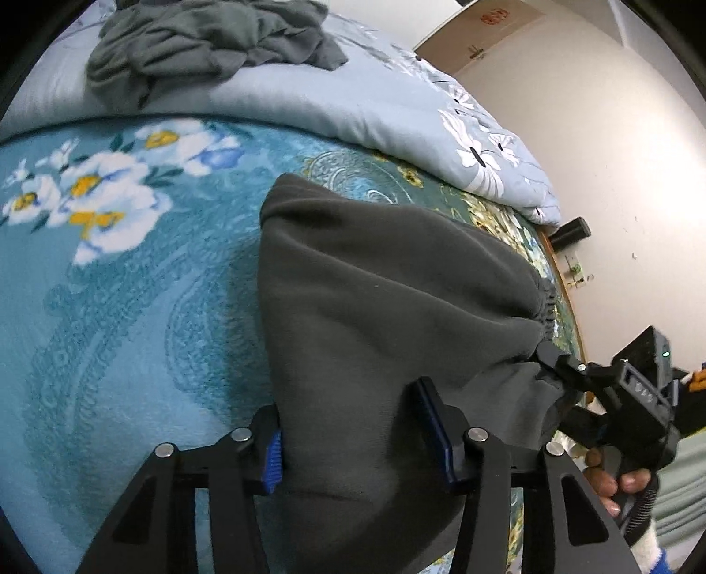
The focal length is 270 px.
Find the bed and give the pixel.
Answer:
(110,309)

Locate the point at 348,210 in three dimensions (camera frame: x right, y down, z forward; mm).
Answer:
(-4, -48, 128)

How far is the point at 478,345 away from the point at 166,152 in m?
0.248

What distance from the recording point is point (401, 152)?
0.296 metres

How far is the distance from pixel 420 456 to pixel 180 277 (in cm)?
15.2

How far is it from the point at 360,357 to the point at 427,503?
0.223 ft

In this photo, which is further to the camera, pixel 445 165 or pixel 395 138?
pixel 445 165

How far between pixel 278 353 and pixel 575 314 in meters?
1.010

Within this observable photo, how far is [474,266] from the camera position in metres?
0.139

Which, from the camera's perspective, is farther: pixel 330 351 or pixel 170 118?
pixel 170 118

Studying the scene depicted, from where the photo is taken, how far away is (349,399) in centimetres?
10.1

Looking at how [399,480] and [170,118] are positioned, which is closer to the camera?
[399,480]

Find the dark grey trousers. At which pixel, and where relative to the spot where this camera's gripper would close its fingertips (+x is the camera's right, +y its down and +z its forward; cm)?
(375, 309), offset (0.8, -3.4, -1.4)

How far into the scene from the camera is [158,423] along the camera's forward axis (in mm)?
98

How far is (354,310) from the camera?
0.377 feet

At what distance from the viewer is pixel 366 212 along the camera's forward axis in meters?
0.129

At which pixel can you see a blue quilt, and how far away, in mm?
[309,102], 202 mm

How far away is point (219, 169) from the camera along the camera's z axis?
165 mm

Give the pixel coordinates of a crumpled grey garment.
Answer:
(212, 49)

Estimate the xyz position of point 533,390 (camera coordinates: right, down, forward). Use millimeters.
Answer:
(104, 48, 130)

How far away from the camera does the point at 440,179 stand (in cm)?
37.2
